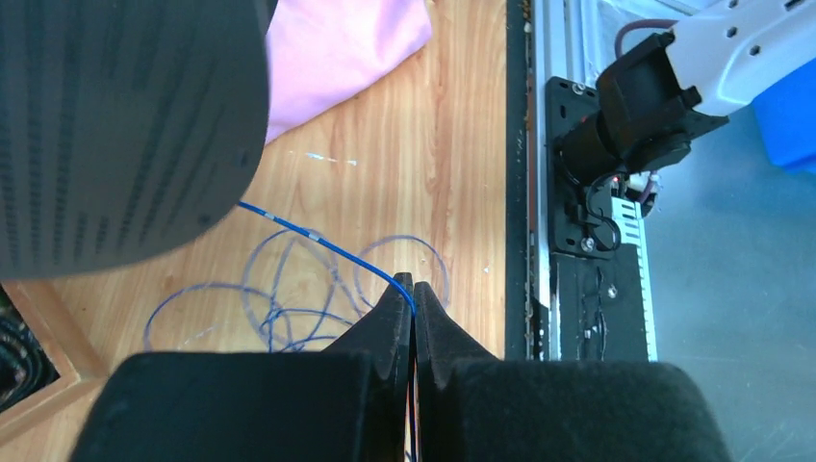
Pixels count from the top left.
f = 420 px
What is the remaining forward travel for the fingers to reach the pink cloth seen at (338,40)?
(a) 16.2 inches
(b) 10.7 inches
(c) 24.3 inches
Answer: (b)
Q: lateral offset of the pink cloth from the end effector's fingertips.
(a) left 2.8 inches
(b) right 2.8 inches
Answer: (a)
What's the z-distance of the dark perforated spool from the camera?
(a) 2.8 inches
(b) 5.0 inches
Answer: (a)
Need the left-right offset of the dark perforated spool wrt the fingertips.
(a) right 1.9 inches
(b) left 1.9 inches
Answer: (b)
Can you see if the wooden tray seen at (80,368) is left of the fingertips?
(a) No
(b) Yes
Answer: (b)
